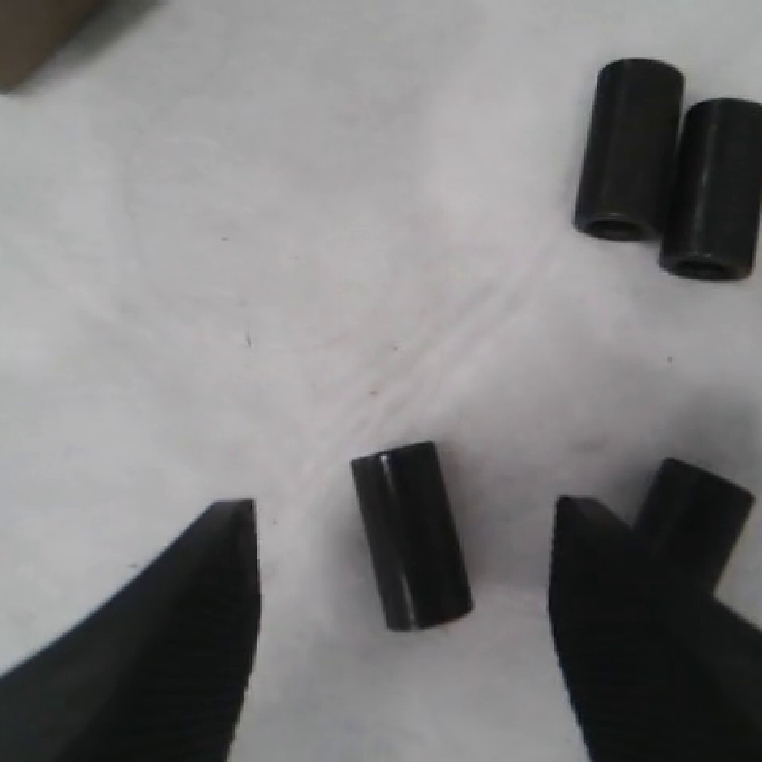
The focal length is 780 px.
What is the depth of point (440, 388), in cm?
16.8
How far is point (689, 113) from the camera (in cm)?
16.1
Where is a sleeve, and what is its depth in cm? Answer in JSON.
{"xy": [411, 548], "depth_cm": 14.9}
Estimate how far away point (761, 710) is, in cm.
6.5
